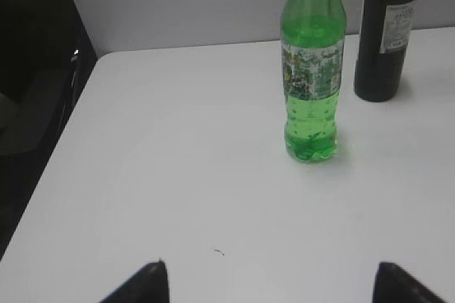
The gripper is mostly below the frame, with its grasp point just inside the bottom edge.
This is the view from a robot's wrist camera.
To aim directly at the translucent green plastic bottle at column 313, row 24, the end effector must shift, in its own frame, up.
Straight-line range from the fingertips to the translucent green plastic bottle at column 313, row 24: 295 mm.
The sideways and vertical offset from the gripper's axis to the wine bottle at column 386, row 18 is 136 mm to the right and 89 mm up.
